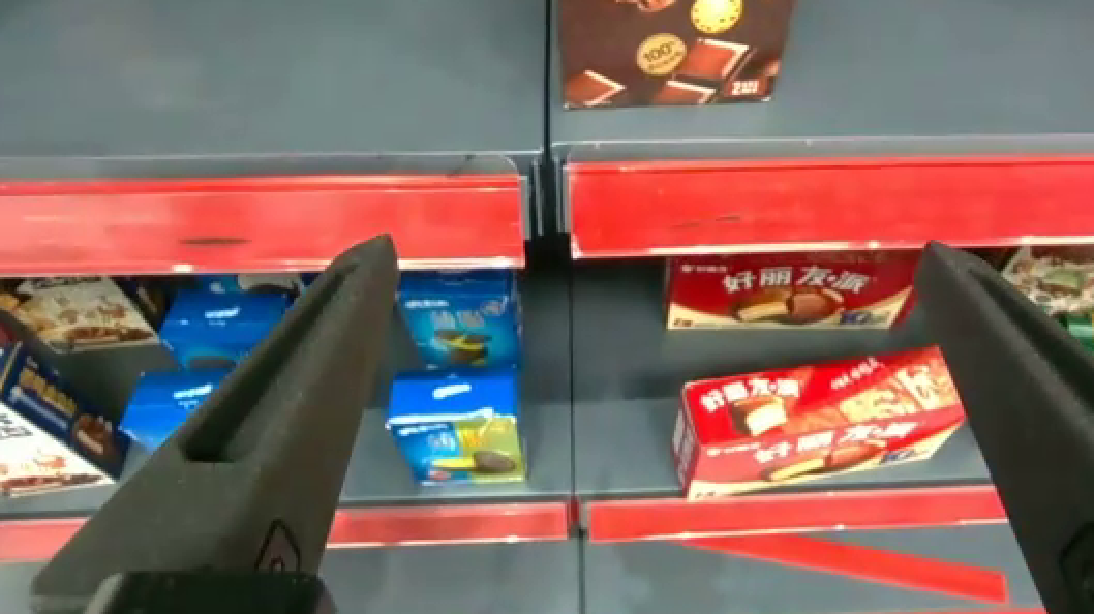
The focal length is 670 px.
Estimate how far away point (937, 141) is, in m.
0.298
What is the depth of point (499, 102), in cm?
29.9
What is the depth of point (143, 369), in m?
0.640
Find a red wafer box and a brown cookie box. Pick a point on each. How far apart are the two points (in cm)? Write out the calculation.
Red wafer box: pixel (797, 424), depth ≈ 54.5 cm
Brown cookie box: pixel (660, 50), depth ≈ 28.5 cm
Offset across the image ≈ 25.3 cm
Depth offset = 54.5 - 28.5 = 26.0 cm
Total distance = √(offset across the image² + depth offset²) = √(25.3² + 26.0²) = 36.3 cm
